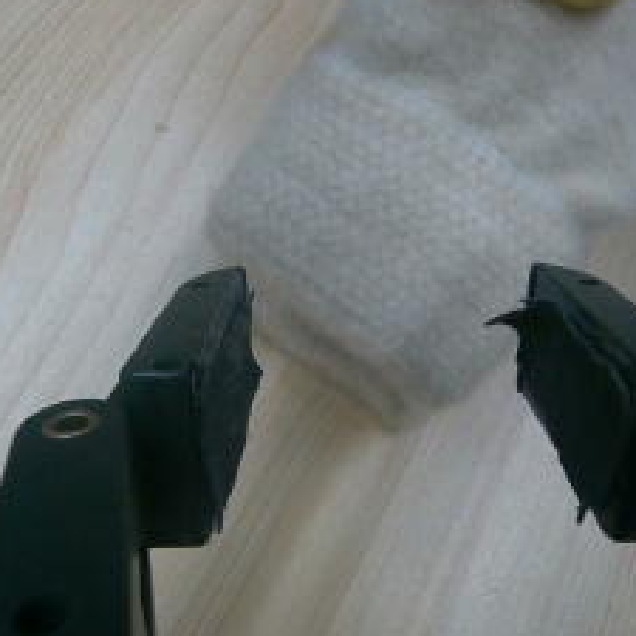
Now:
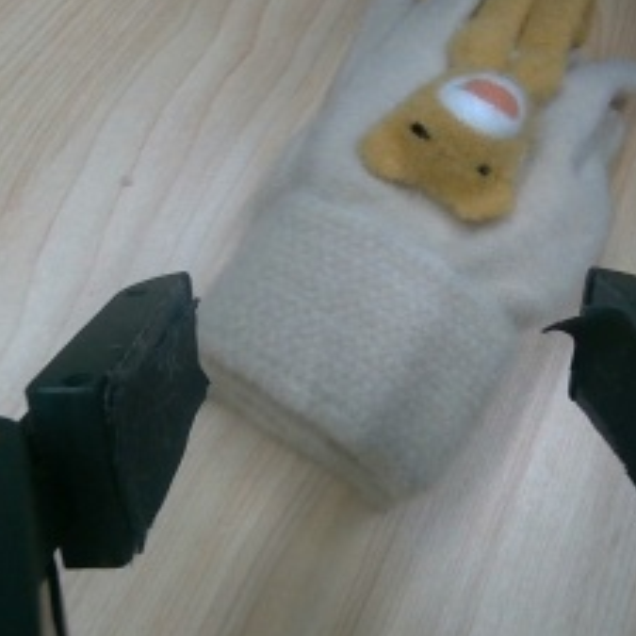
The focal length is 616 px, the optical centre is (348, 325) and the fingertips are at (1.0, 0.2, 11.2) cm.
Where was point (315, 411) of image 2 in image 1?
[333, 324]
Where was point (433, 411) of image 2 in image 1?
[466, 331]
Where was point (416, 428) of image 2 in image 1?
[445, 348]
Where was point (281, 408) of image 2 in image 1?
[295, 318]
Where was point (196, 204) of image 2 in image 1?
[228, 151]
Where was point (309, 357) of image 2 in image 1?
[330, 268]
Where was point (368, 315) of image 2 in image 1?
[400, 223]
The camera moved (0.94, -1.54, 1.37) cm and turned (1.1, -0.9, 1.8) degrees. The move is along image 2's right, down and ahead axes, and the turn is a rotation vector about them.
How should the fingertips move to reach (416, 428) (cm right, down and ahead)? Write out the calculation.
Same point in image 1: (445, 348)
Lens distortion: small
Without the rotation = (445, 348) rotated by (-1.1, 0.9, -1.8) degrees = (456, 357)
Parallax in y = 357 - 428 = -71 px
Pixels from centre = 357 - 325 = 32 px
Depth = (focal length * move down - pixels from centre * move ahead) / parallax = (616 * (-1.54) - 32 * 1.37) / (-71) = (-948.64 - 43.84) / (-71) = -992.48 / (-71) = 14.0 cm
Right of the camera = (x - centre x) * depth / focal length = (416 - 348) * 14.0 / 616 = 1.5 cm
Down from the camera = (y - centre y) * depth / focal length = (428 - 325) * 14.0 / 616 = 2.3 cm
From the fingertips = (right, down, depth) - fingertips = (1.5, 2.3, 14.0) - (1.0, 0.2, 11.2) = (0.5, 2.1, 2.8) cm
Is that point where the fingertips would close? no
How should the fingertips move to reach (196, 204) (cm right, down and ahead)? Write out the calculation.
Same point in image 1: (228, 151)
Lens distortion: small
Without the rotation = (228, 151) rotated by (-1.1, 0.9, -1.8) degrees = (233, 168)
Parallax in x = 233 - 196 = 37 px
Pixels from centre = 233 - 348 = -115 px
Depth = (focal length * move right - pixels from centre * move ahead) / parallax = (616 * 0.94 - (-115) * 1.37) / 37 = (579.04 - (-157.55)) / 37 = 736.59 / 37 = 19.9 cm
Right of the camera = (x - centre x) * depth / focal length = (196 - 348) * 19.9 / 616 = -4.9 cm
Down from the camera = (y - centre y) * depth / focal length = (204 - 325) * 19.9 / 616 = -3.9 cm
From the fingertips = (right, down, depth) - fingertips = (-4.9, -3.9, 19.9) - (1.0, 0.2, 11.2) = (-5.9, -4.1, 8.7) cm
Is that point where the fingertips would close? no
